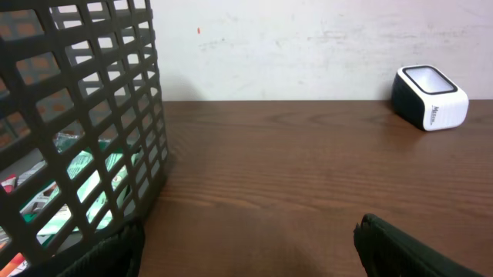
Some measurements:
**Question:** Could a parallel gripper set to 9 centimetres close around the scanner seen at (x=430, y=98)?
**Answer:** Nope

